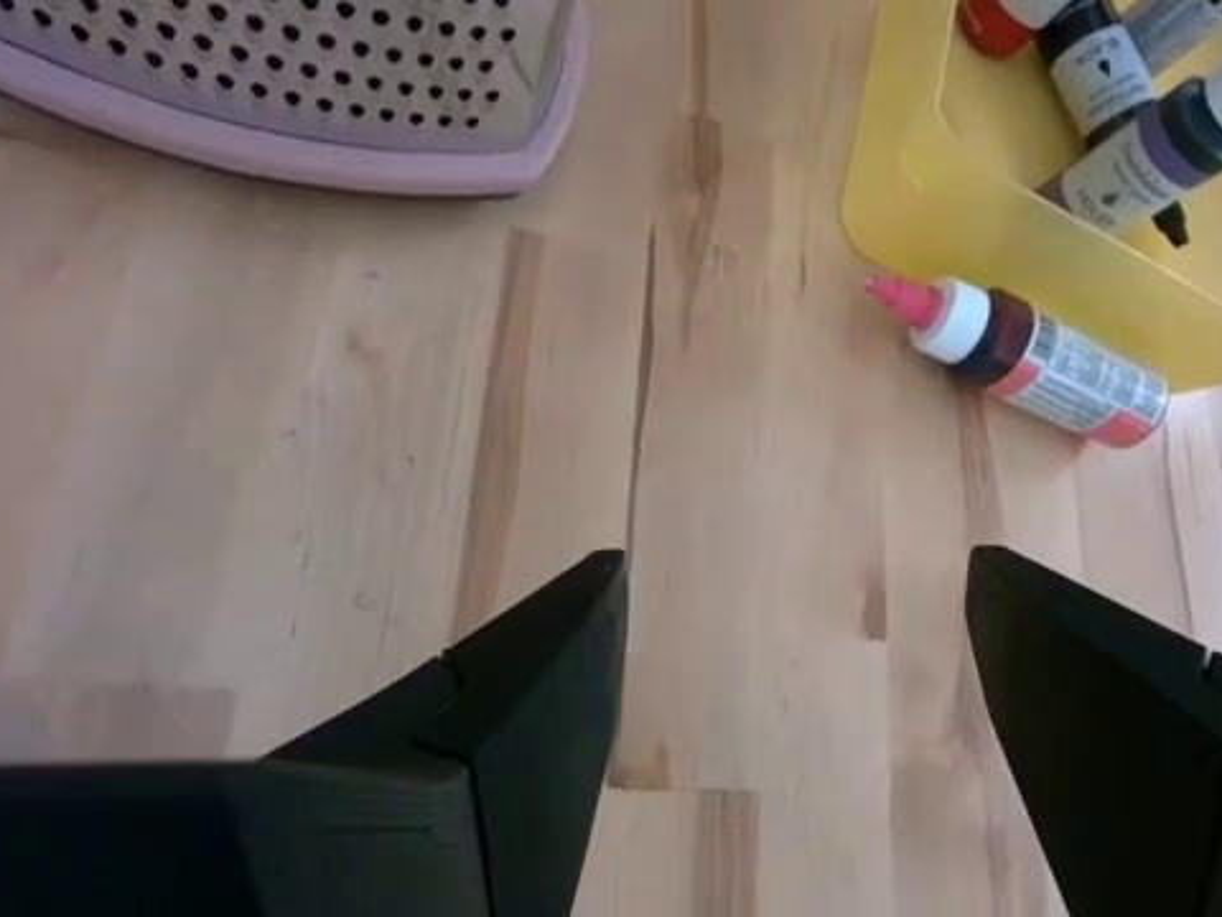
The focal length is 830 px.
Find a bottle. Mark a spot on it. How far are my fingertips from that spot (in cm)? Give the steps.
Where the fingertips would meet: pixel (818, 593), depth: about 10.9 cm
Bottle: pixel (983, 332), depth: about 28.1 cm
Ahead = object depth - fingertip depth = 28.1 - 10.9 = 17.2 cm
Right of the fingertips: about 7.3 cm
Down from the fingertips: about -5.9 cm
Total distance = sqrt(ahead^2 + right^2 + down^2) = sqrt(17.2^2 + 7.3^2 + (-5.9)^2) = 19.6 cm
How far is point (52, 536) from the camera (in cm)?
17.9
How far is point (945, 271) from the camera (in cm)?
28.9
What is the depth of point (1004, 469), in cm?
30.6
